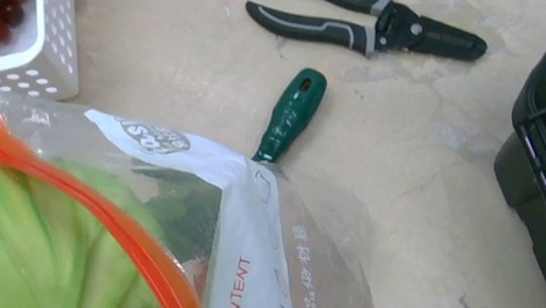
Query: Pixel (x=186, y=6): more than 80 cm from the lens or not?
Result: No
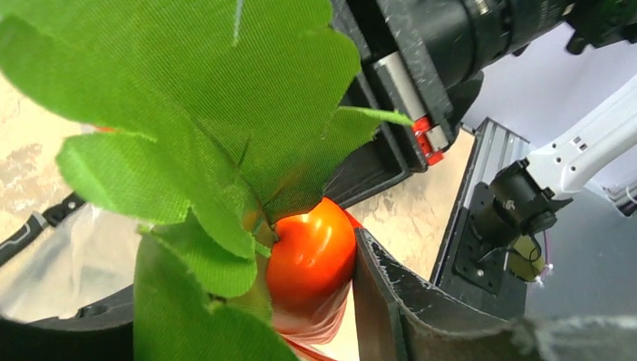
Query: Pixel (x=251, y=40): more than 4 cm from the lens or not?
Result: Yes
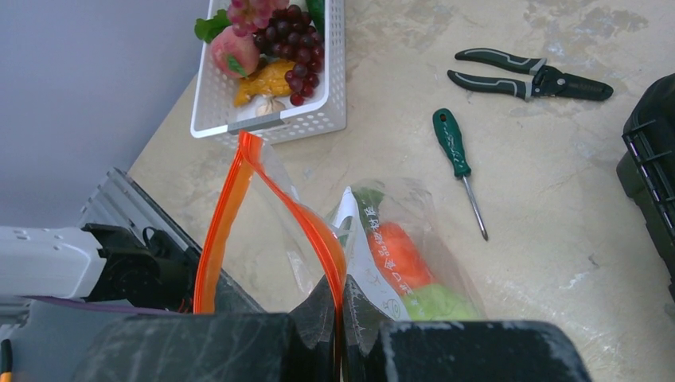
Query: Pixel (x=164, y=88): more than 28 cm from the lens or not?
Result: Yes
